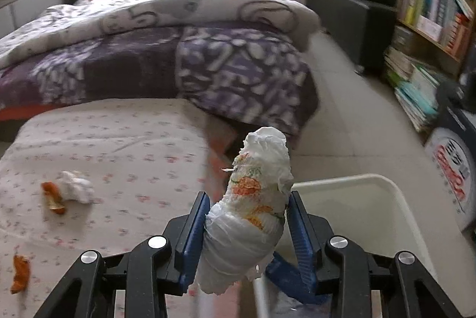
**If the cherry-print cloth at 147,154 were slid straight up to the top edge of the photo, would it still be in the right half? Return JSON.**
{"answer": "no"}

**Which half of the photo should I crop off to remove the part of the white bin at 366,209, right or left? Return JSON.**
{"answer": "right"}

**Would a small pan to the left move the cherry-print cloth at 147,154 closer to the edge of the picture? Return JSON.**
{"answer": "no"}

